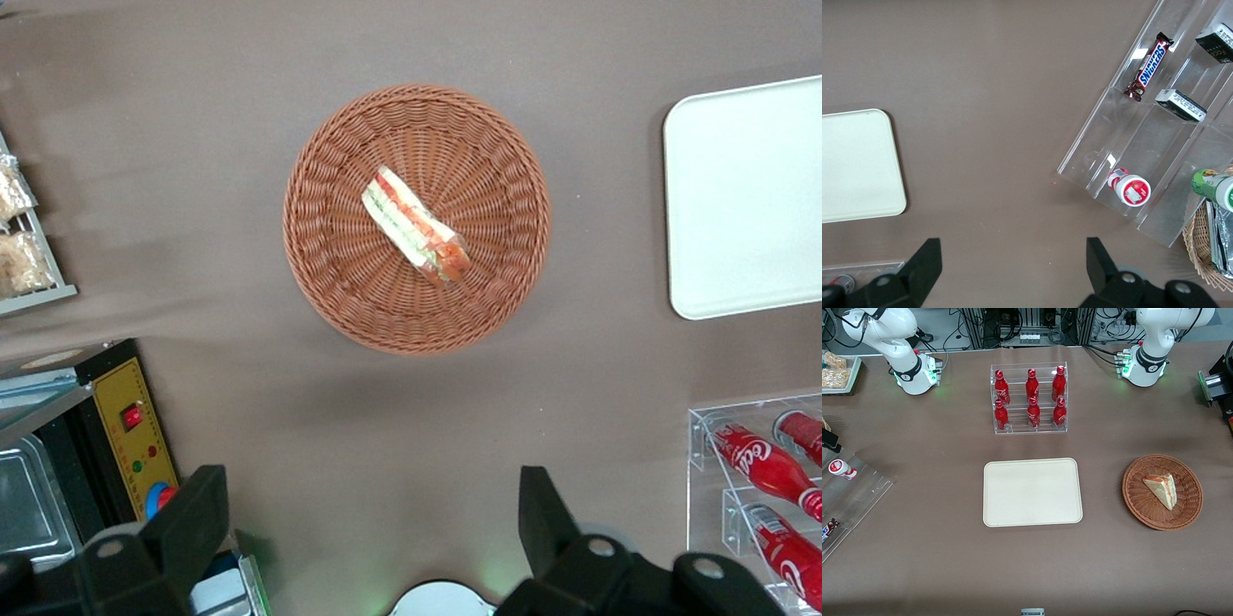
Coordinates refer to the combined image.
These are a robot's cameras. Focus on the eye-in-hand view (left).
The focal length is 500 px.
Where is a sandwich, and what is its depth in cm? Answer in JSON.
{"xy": [413, 226], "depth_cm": 49.6}
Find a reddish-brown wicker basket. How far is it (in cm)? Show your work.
Location: (335, 270)
Edges: (282, 219), (551, 219)
Size in pixels = 551 − 282 = 269 px
Actual size ≈ 29.0 cm
Depth = focal length × actual size / size in pixels = 500 × 29.0 / 269 = 53.9 cm
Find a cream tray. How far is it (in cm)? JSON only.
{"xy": [744, 192], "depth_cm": 59.2}
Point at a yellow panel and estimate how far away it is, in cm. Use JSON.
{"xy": [130, 424], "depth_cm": 58.5}
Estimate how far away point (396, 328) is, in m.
0.59
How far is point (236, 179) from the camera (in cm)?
58.5
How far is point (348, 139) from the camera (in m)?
0.55
